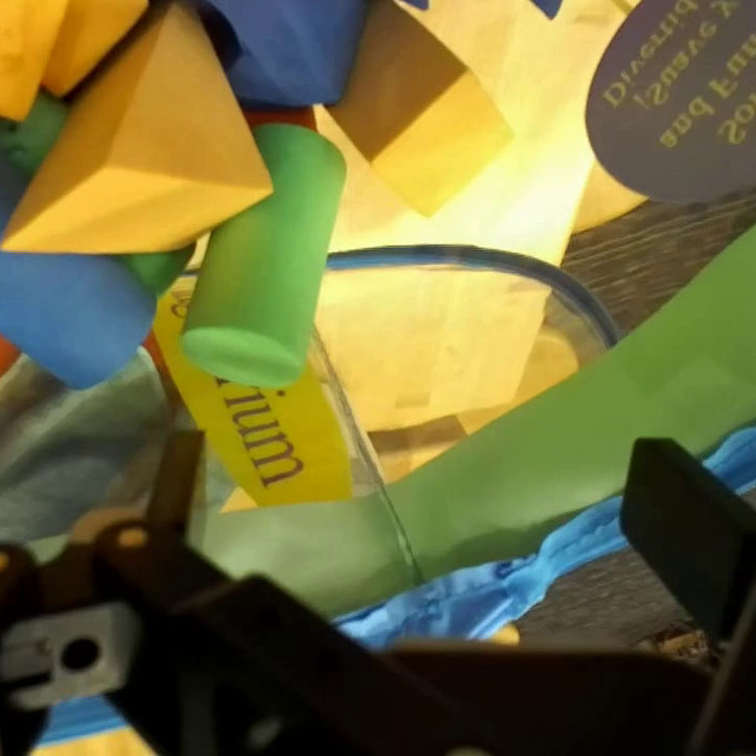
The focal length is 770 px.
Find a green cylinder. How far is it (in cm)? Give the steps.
Position in the image: (259, 279)
Endpoints: (236, 383), (291, 125)
Size in pixels = √((291 - 236)² + (383 - 125)²) = 264 px
Real size ≈ 8.2 cm
Distance = focal length × real size / size in pixels = 770 × 8.2 / 264 = 23.9 cm
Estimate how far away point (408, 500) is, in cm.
21.5
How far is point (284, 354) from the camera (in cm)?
22.1
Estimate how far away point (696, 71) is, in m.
0.19
